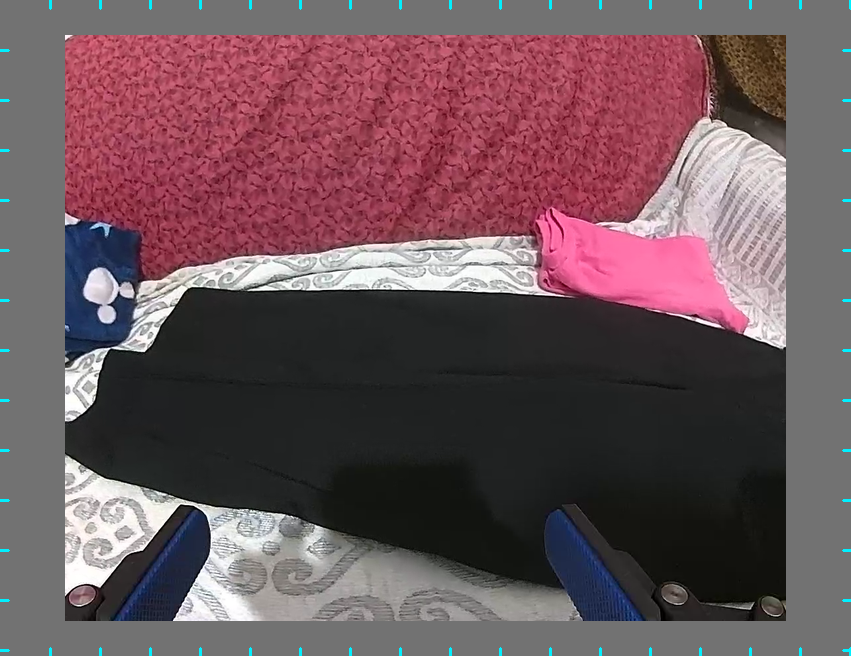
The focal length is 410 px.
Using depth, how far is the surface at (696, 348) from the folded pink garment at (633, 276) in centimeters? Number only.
15.6

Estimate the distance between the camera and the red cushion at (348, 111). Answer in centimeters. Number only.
46.4

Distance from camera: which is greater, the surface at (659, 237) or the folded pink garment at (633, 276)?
surface at (659, 237)

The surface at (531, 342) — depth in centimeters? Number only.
36.1

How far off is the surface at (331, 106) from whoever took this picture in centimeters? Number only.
45.8

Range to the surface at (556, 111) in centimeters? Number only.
50.7

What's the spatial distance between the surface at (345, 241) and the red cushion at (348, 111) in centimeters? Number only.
18.0

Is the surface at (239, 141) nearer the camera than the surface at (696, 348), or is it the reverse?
surface at (696, 348)

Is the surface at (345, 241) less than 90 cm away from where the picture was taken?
Yep.

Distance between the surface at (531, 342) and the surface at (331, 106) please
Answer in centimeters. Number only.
37.5

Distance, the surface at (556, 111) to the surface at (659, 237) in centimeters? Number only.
25.0

